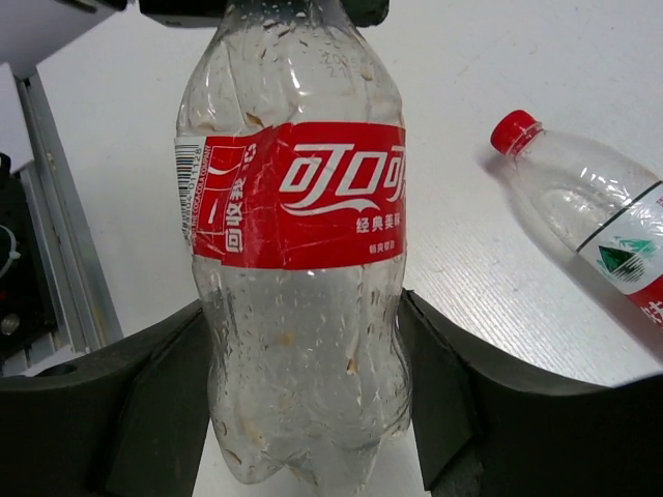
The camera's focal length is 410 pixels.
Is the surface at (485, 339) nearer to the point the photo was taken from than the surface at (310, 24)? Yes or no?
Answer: No
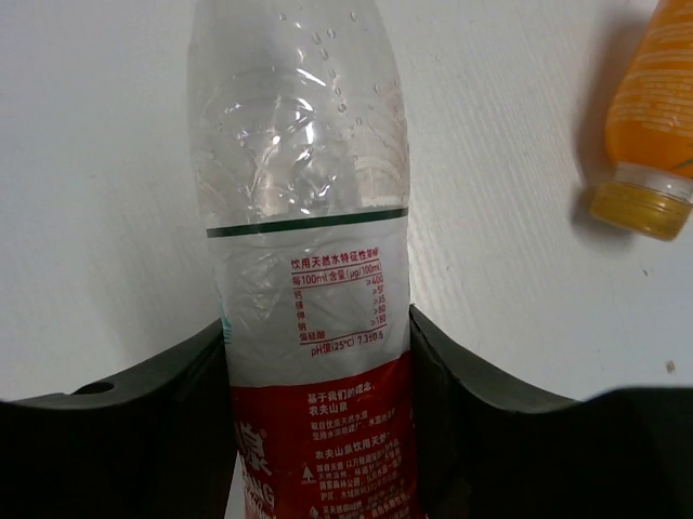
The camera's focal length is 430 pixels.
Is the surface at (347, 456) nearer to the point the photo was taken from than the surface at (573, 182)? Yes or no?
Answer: Yes
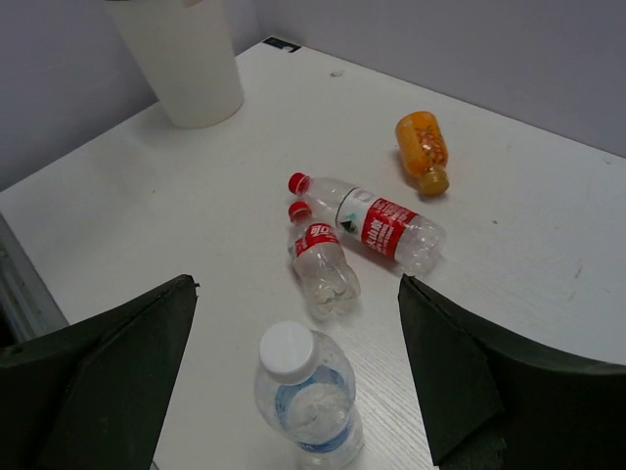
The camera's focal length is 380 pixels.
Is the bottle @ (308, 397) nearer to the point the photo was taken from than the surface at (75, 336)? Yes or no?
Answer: No
